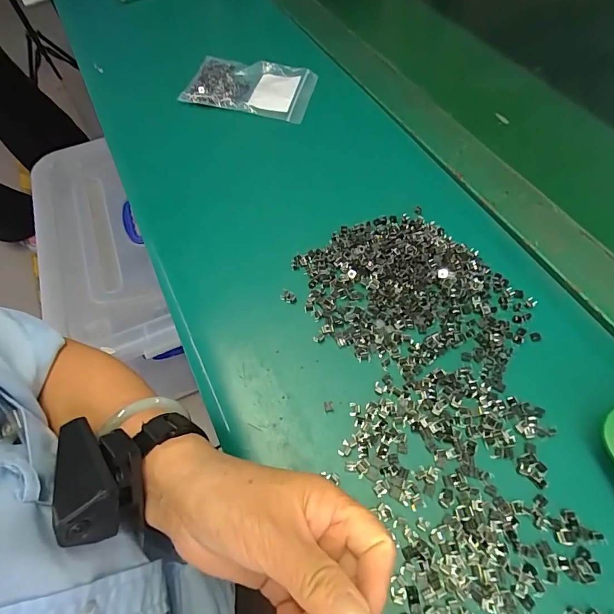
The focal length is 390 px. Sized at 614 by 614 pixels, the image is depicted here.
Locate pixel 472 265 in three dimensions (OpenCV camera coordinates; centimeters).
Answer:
(13.9, -3.5, 33.2)

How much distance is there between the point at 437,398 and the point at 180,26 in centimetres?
80.5

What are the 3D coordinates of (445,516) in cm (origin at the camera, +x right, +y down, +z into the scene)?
(8.7, 13.1, 24.8)

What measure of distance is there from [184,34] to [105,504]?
83.9cm

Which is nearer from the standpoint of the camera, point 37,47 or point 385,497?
point 385,497

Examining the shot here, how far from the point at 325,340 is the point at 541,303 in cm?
18.0

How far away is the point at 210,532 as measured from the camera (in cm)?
19.3

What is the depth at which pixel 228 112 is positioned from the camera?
47.1 centimetres

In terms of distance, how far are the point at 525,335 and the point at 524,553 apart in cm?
14.9

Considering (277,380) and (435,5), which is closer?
(277,380)

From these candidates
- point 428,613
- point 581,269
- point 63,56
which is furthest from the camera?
point 63,56

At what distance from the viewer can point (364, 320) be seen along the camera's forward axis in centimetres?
31.5

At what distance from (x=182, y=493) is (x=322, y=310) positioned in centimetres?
17.0

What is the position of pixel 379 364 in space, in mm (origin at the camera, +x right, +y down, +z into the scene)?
(55, 44, 300)

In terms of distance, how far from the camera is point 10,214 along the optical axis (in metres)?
1.26

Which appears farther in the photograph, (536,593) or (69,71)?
(69,71)

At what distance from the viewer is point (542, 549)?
239 millimetres

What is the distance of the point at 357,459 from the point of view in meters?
0.27

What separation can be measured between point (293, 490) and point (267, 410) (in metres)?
0.09

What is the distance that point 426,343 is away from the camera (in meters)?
0.31

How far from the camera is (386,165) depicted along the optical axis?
0.52 m

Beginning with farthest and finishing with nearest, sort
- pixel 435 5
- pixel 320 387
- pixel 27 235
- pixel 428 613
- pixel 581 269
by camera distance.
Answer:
pixel 27 235 → pixel 435 5 → pixel 581 269 → pixel 320 387 → pixel 428 613

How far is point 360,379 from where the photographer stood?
294mm
